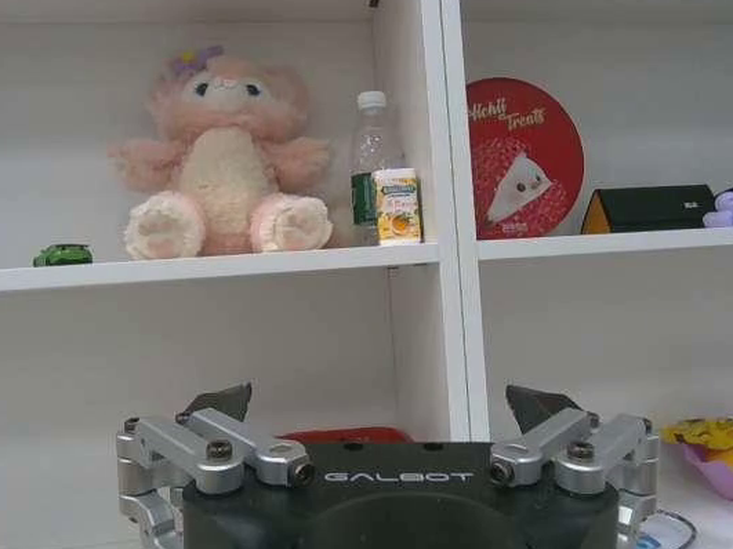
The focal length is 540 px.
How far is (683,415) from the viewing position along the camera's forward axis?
820mm

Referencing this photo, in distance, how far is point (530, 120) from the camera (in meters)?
0.701

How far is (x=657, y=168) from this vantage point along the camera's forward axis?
0.814m

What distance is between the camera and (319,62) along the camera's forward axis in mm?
731

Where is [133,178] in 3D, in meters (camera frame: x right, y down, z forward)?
(-0.259, -0.107, 0.592)

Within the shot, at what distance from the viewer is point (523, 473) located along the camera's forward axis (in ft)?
0.413

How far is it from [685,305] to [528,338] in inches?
10.16

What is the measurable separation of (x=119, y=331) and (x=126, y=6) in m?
0.406

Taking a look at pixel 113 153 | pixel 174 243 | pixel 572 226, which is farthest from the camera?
pixel 572 226

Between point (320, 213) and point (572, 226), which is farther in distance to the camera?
point (572, 226)

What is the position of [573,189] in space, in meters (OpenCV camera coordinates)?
(0.270, -0.111, 0.708)

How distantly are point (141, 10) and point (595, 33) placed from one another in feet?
2.084

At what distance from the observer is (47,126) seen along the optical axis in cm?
67.5

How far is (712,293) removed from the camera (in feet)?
2.726

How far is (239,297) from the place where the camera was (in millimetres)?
714

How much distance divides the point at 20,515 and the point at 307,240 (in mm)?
523

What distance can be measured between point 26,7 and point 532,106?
25.03 inches

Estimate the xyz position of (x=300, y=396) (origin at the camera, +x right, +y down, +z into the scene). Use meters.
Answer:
(-0.089, 0.164, 0.726)

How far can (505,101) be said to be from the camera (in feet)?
2.283

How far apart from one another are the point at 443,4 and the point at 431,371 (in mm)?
363

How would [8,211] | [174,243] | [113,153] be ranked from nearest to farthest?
[174,243], [113,153], [8,211]

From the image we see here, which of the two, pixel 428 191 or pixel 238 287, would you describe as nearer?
pixel 428 191
